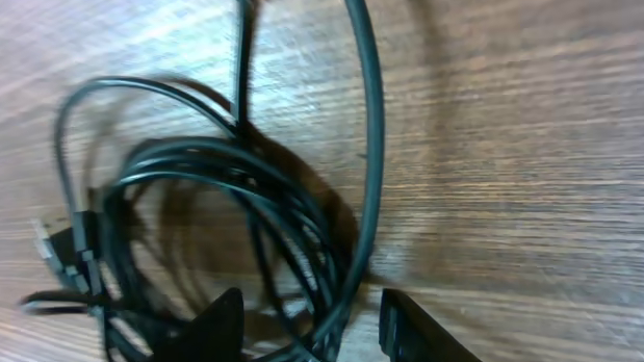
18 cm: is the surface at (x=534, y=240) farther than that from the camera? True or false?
False
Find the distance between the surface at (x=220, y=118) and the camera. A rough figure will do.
11 cm
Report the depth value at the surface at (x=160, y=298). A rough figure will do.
16 cm
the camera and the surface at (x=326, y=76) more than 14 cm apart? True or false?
False
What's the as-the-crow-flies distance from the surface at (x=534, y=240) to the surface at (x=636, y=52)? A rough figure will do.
5 cm
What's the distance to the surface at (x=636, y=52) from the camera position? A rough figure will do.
7 cm
